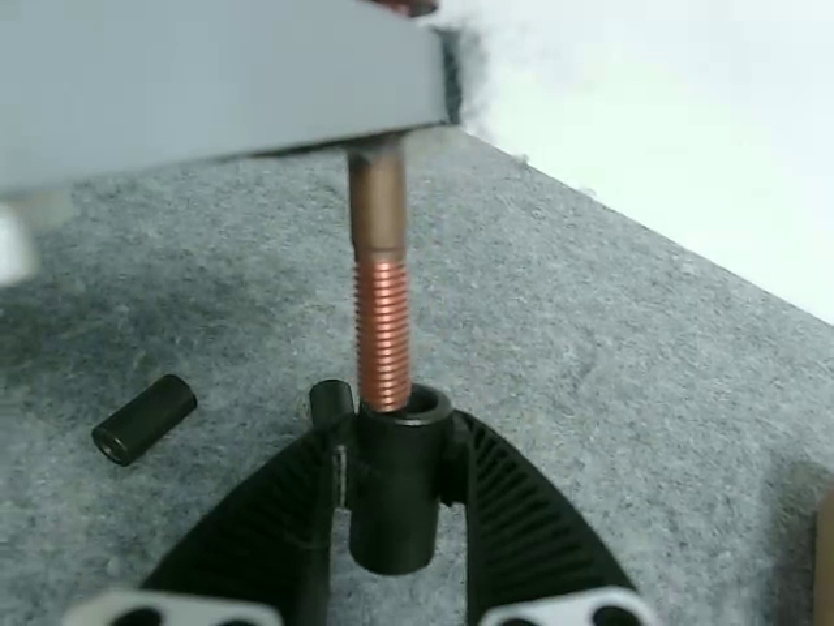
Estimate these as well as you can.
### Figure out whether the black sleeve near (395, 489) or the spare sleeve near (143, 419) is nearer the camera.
The black sleeve.

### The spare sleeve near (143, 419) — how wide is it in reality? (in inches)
0.7 inches.

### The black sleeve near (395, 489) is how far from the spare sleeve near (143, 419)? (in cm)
14.0 centimeters.

